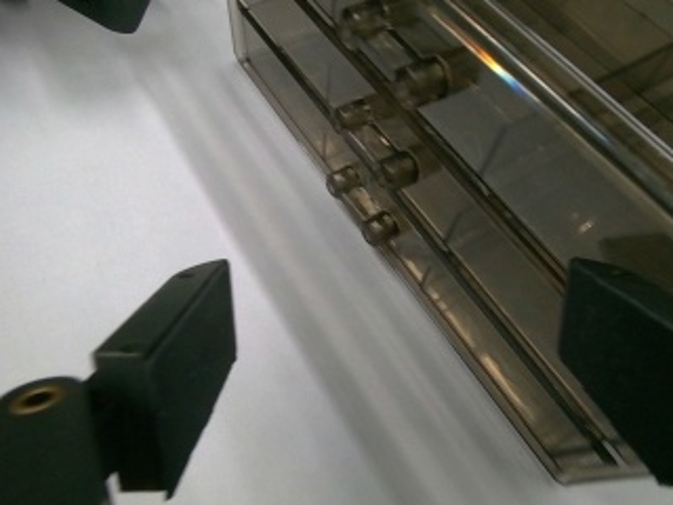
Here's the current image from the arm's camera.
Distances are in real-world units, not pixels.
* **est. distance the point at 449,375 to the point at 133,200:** 14.3 cm
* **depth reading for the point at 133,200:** 19.2 cm
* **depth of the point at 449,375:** 16.4 cm
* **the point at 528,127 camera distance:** 10.0 cm
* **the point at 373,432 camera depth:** 15.4 cm
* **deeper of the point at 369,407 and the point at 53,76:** the point at 53,76
